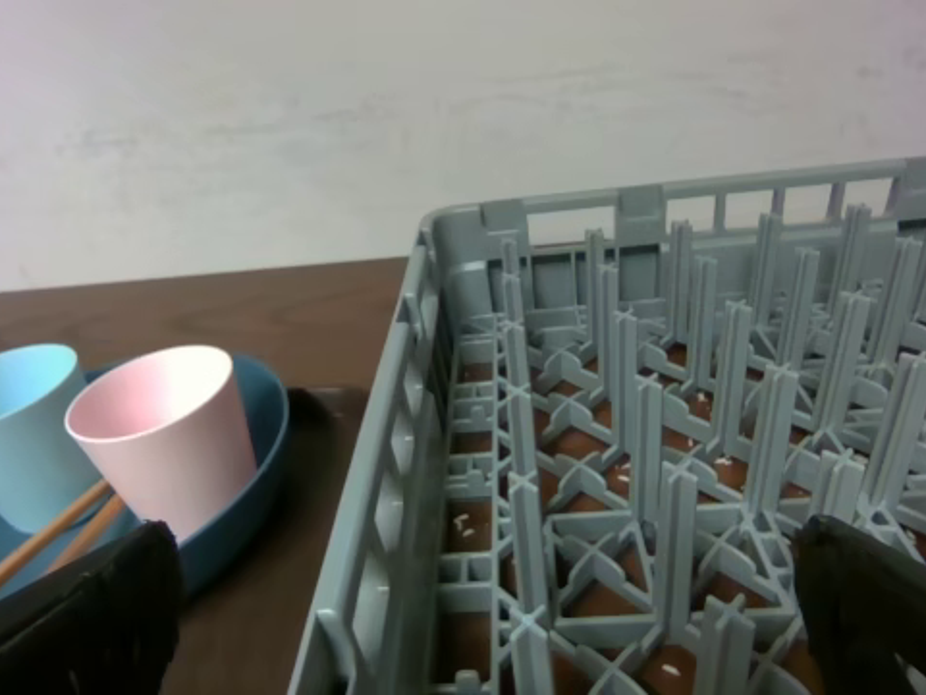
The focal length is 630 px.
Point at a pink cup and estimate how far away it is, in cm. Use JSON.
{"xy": [153, 460], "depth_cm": 25.9}
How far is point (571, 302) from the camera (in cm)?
45.1
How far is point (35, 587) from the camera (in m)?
0.07
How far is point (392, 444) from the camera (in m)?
0.27
